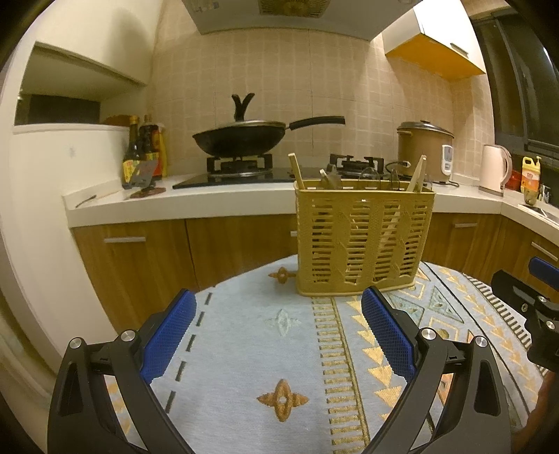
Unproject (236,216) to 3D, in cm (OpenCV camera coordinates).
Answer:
(-8.9, -3.1, 43.7)

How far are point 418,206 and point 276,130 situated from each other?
1.598ft

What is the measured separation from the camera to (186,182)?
20.90 inches

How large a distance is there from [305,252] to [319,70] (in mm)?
981

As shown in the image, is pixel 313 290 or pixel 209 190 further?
pixel 209 190

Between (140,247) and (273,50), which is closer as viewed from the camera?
(140,247)

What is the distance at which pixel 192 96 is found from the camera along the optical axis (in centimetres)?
81.0

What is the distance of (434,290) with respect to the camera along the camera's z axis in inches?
10.05

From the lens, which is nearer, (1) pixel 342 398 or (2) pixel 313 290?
(1) pixel 342 398

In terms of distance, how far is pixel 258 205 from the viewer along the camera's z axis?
1.369ft

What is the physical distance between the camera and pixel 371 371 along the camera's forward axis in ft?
0.530

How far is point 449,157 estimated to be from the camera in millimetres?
622

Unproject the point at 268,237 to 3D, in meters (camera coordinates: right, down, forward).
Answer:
(-0.022, 0.013, 0.459)

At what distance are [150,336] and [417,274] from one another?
1.201 feet

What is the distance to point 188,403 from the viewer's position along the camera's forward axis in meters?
0.135

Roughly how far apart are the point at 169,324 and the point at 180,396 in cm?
13.7

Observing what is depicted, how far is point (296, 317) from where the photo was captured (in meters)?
0.245

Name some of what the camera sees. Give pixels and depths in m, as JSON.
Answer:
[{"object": "white countertop", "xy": [175, 206], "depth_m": 0.405}, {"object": "black wok", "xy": [245, 140], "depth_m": 0.570}, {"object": "utensil basket", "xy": [363, 241], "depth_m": 0.246}]
